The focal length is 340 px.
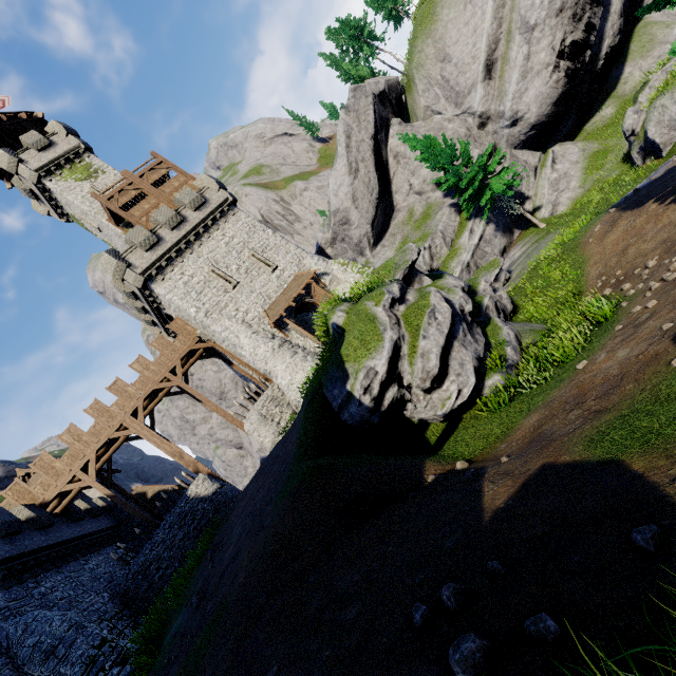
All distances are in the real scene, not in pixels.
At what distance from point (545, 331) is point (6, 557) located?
2570cm

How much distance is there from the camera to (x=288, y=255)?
1093 inches

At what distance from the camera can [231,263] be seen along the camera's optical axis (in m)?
26.4

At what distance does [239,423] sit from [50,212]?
29.5 meters

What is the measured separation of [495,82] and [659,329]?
33.4m

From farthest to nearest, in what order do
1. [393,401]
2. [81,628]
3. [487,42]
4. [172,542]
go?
[487,42] → [172,542] → [81,628] → [393,401]

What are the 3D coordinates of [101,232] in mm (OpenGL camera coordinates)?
(-22066, 9824, -31594)

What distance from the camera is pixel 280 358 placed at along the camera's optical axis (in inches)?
934

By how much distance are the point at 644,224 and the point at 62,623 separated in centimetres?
2769

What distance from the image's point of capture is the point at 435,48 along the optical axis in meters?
31.9

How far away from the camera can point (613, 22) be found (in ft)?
89.5

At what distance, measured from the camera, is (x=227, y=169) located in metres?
79.4

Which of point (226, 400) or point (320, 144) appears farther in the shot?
point (320, 144)

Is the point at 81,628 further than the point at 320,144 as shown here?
No

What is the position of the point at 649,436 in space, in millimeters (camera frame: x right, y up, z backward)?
(4131, -1311, -4488)

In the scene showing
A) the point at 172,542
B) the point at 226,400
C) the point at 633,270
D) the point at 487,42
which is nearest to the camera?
the point at 633,270

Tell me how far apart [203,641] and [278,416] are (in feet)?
57.8

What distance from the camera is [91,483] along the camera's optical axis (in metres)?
21.8

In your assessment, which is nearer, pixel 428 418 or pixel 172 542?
pixel 428 418

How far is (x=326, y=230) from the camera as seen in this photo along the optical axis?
1447 inches

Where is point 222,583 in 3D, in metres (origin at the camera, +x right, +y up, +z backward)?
(-3.21, -6.81, -9.37)

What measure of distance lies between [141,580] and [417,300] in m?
22.6

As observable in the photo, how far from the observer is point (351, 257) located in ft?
119
